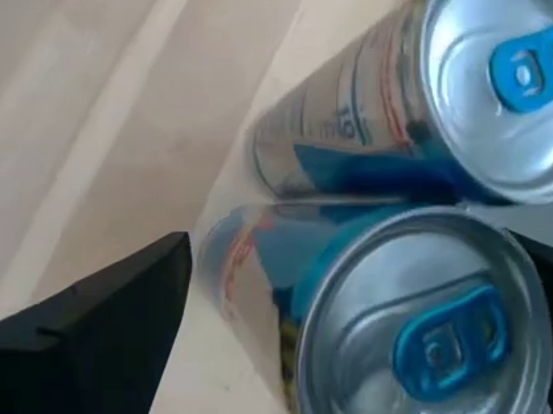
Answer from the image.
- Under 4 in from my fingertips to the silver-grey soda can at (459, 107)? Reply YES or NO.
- YES
